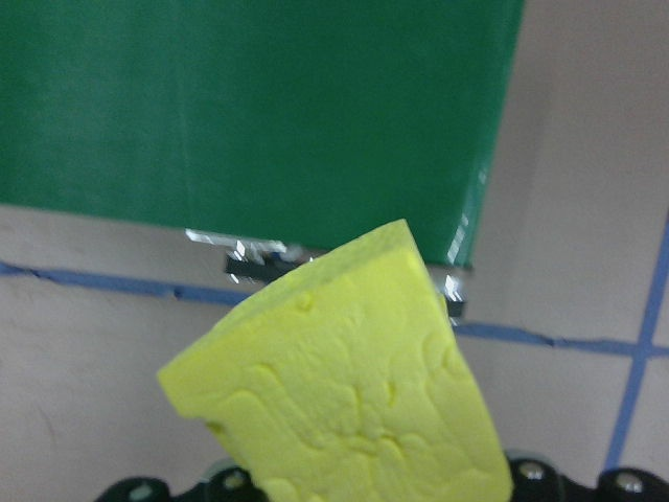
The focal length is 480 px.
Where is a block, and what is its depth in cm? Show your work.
Location: (345, 408)
Endpoints: (239, 464), (461, 355)
Apparent size = sqrt((461 - 239)^2 + (464 - 355)^2) = 247 px
Physical size: about 5.5 cm
Depth = focal length * physical size / apparent size = 480 * 5.5 / 247 = 10.7 cm
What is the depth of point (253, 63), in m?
0.205
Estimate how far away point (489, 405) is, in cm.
31.4
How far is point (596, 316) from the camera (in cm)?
30.6
